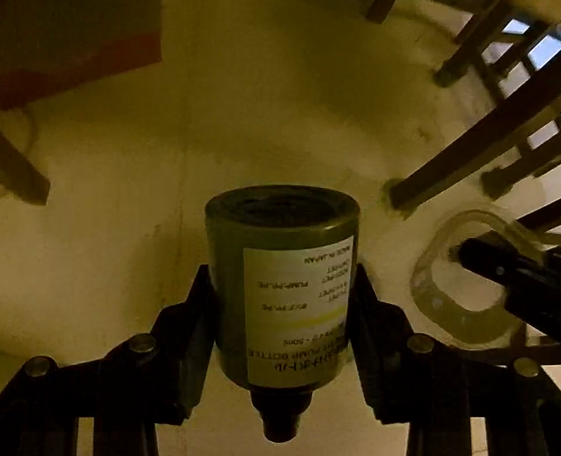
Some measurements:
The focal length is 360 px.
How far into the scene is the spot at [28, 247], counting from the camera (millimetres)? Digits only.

516

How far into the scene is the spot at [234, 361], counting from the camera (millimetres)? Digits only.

98

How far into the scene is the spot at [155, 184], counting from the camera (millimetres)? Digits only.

593

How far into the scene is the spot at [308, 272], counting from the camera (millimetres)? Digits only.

85

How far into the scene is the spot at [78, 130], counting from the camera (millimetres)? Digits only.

584

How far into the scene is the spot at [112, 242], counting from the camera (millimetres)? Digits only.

554

